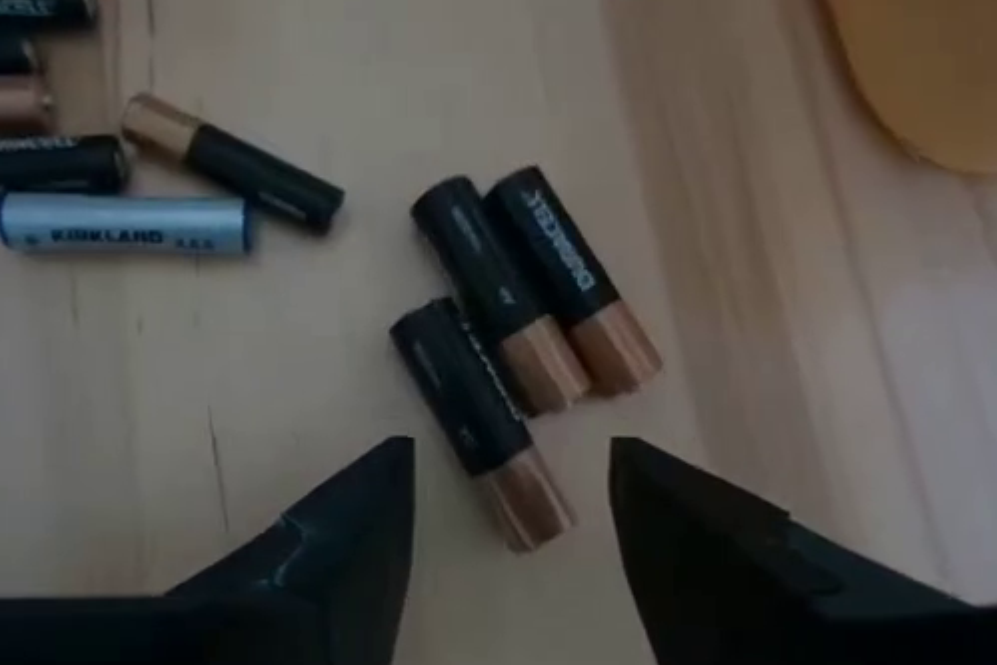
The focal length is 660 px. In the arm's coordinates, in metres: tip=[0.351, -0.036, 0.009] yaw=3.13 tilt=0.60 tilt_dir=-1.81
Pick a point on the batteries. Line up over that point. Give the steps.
Batteries: at (490, 312)
Where the gripper would land: (498, 467)
Gap right in the image ≈ -0.001 m
Gap up in the image ≈ 0.028 m
Image right, in the arm's axes = (cos(yaw), sin(yaw)) = (cos(3.13), sin(3.13)) = (-1.000, 0.012)
Image up, in the arm's axes = (-sin(yaw), cos(yaw)) = (-0.012, -1.000)
Move = gap right · image right + gap up · image up = -0.001 · (-1.000, 0.012) + 0.028 · (-0.012, -1.000) = (0.001, -0.028) m
Goal = tip + move = (0.351, -0.036) + (0.001, -0.028) = (0.352, -0.064) m
Distance to move = √(0.001² + (-0.028)²) = 0.028 m
Lined up already (within 0.02 m)? 0.028 ≥ 0.02, so no
